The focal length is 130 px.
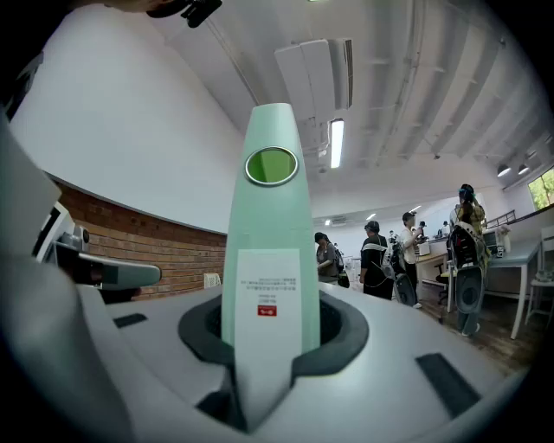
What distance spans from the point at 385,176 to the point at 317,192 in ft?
7.209

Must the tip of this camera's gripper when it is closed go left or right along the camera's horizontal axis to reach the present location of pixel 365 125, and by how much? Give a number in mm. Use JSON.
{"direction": "right", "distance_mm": 1813}

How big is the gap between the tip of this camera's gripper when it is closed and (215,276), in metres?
0.919

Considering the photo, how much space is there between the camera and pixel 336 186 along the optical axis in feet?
11.452

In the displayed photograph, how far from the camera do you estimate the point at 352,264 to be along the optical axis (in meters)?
4.860

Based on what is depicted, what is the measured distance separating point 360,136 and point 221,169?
9.399ft

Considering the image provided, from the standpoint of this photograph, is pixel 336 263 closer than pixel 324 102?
No

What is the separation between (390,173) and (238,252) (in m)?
4.801

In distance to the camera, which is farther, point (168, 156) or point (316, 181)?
point (316, 181)

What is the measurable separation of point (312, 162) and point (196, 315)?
300.0cm

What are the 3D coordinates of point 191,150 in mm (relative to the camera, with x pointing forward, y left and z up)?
(1028, 778, 620)

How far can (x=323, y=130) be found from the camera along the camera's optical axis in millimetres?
1672

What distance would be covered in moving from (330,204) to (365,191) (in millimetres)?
1124

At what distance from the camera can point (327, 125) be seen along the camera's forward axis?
61.32 inches

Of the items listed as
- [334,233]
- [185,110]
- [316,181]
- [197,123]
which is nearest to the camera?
[185,110]

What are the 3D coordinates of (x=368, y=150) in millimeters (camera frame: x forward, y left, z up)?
(2651, -2334, 1629)

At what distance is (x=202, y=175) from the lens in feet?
3.793

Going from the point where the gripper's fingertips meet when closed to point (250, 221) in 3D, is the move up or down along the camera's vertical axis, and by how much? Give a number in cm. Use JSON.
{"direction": "up", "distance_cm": 5.0}

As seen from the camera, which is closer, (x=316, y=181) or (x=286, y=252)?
(x=286, y=252)

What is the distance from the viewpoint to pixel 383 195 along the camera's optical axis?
120.70 inches

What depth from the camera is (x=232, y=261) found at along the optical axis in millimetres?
68

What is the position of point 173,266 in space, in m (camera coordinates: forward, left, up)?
(0.866, 0.820, -0.405)

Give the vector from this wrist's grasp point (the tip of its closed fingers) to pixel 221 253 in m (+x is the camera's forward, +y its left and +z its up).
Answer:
(1.329, 0.621, -0.380)

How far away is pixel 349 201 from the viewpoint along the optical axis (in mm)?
3323

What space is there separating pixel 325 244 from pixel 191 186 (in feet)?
7.611

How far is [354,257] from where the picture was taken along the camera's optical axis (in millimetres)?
4888

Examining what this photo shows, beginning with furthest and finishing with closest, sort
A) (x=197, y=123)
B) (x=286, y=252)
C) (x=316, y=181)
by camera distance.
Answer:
1. (x=316, y=181)
2. (x=197, y=123)
3. (x=286, y=252)
